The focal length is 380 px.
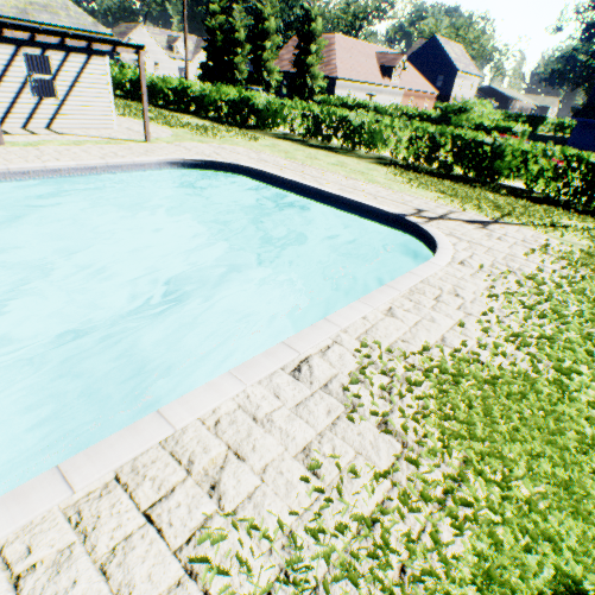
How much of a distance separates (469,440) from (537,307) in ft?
12.6

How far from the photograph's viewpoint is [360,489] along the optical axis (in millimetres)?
3061

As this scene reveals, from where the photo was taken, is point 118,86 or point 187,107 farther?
point 118,86

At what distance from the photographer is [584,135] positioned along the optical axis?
133 ft

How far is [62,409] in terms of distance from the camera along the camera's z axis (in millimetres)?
6666

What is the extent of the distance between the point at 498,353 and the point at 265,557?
385cm

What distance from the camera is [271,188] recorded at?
13089 mm

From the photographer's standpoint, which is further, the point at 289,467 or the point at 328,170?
the point at 328,170

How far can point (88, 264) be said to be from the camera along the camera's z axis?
462 inches

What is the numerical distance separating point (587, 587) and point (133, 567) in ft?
10.2

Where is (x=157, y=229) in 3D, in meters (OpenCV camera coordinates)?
(-5.03, -2.43, 13.84)

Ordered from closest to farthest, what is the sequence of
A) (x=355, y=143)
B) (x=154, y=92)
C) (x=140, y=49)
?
(x=140, y=49)
(x=355, y=143)
(x=154, y=92)

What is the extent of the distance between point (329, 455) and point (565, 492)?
201 centimetres

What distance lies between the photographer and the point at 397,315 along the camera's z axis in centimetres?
559

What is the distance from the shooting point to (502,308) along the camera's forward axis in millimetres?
6146

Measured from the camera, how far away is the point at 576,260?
8429mm

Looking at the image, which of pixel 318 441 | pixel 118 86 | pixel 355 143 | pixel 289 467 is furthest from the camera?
pixel 118 86

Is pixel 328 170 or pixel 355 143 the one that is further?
pixel 355 143

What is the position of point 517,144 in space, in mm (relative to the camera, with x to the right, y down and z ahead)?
(8355, -5817, 14396)

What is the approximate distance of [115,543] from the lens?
2.54 m

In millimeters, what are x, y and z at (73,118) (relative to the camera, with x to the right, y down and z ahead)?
(-9099, -7280, 15810)

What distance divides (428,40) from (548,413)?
7333 centimetres

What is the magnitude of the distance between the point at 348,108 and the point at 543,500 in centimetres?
3952
